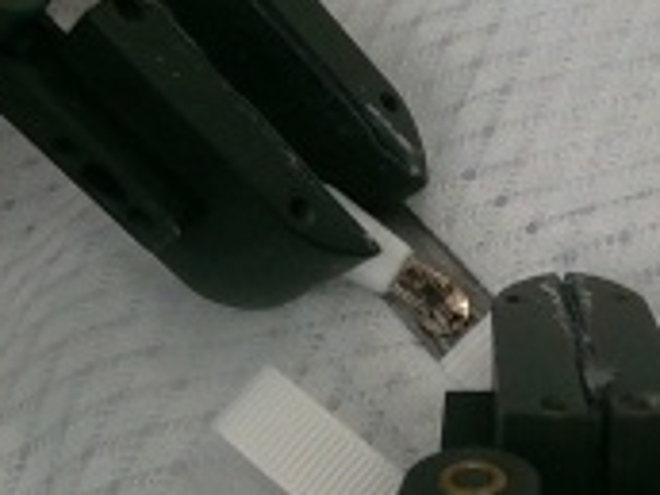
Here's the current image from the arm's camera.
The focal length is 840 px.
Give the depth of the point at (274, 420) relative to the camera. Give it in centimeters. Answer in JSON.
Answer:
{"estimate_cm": 10.0}
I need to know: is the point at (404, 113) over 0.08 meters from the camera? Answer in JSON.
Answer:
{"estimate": true}
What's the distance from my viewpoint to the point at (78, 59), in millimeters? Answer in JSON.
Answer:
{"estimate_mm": 102}
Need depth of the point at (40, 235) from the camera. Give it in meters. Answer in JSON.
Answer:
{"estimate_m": 0.147}
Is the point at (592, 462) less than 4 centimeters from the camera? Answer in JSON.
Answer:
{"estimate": false}
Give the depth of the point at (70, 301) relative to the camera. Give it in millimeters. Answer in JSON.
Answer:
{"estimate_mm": 139}
